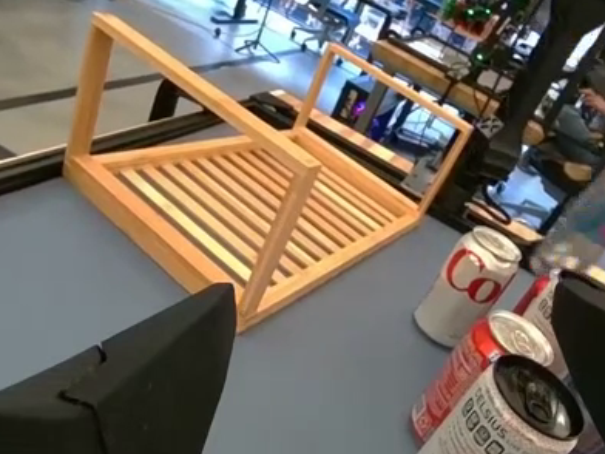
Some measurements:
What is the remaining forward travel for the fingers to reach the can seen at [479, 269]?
32.9 centimetres forward.
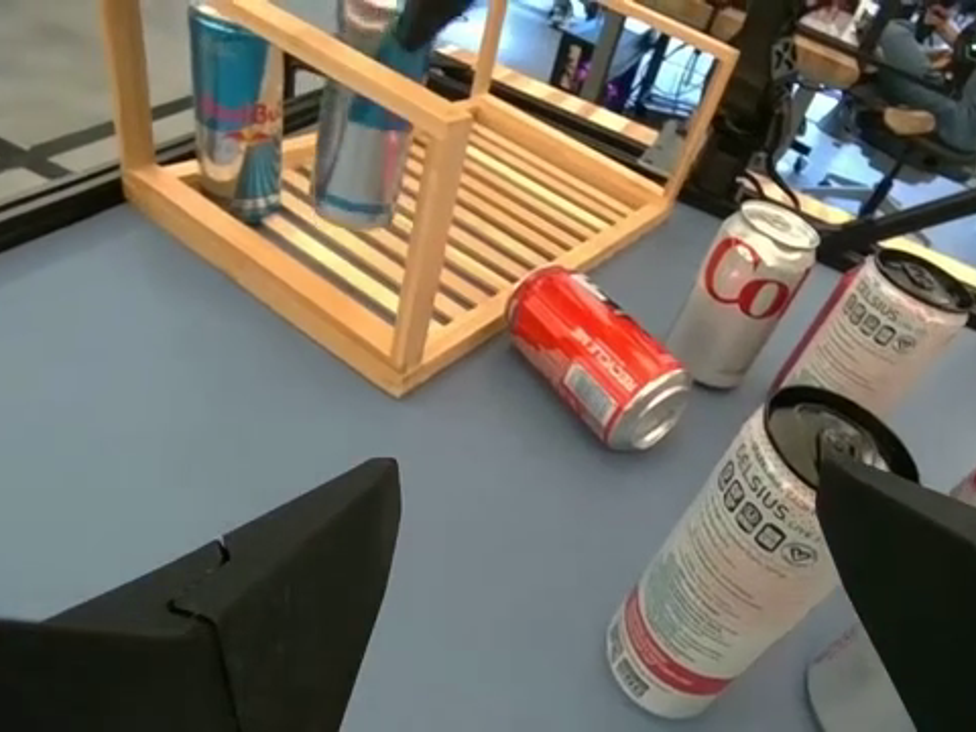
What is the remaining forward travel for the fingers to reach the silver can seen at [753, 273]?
30.7 centimetres forward.
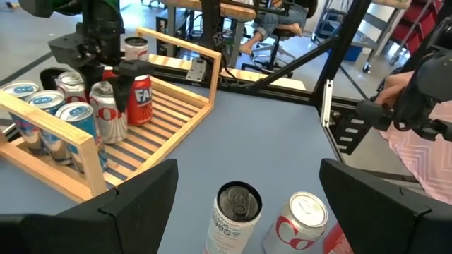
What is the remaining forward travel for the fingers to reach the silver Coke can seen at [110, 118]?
32.1 centimetres forward.
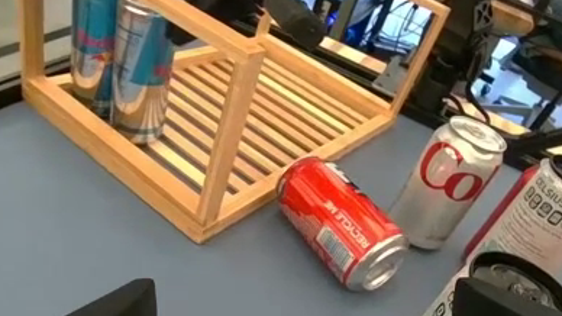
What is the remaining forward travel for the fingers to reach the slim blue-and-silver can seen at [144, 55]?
30.6 centimetres forward.
